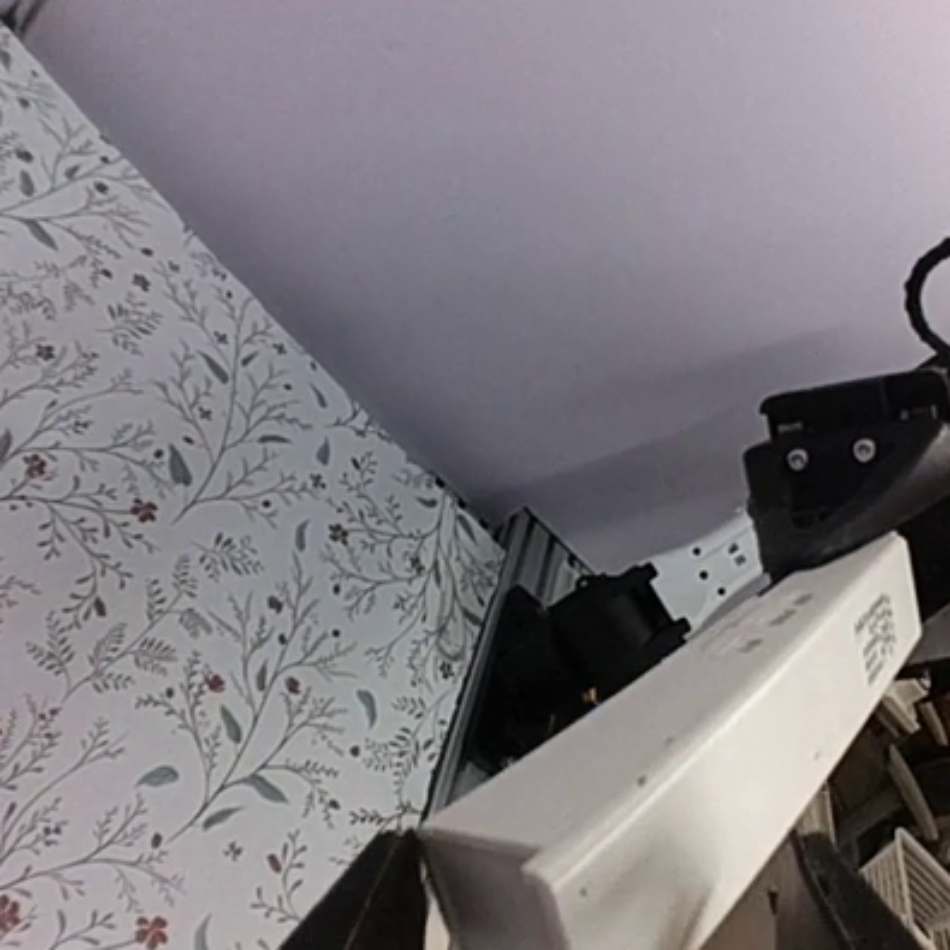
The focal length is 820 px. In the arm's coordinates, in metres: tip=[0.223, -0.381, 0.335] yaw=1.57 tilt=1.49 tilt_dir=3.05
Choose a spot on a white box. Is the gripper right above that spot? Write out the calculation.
White box: at (727, 729)
Spot straight below the gripper: (601, 877)
Gap right in the image ≈ 0.009 m
Gap up in the image ≈ 0.021 m
Image right, in the arm's axes = (cos(yaw), sin(yaw)) = (cos(1.57), sin(1.57)) = (0.001, 1.000)
Image up, in the arm's axes = (-sin(yaw), cos(yaw)) = (-1.000, 0.001)
Move = gap right * image right + gap up * image up = 0.009 * (0.001, 1.000) + 0.021 * (-1.000, 0.001) = (-0.021, 0.009) m
Target = tip + move = (0.223, -0.381) + (-0.021, 0.009) = (0.202, -0.372) m
Distance to move = sqrt((-0.021)^2 + 0.009^2) = 0.023 m
Lined up (within 0.02 m)? 0.023 >= 0.02, so no
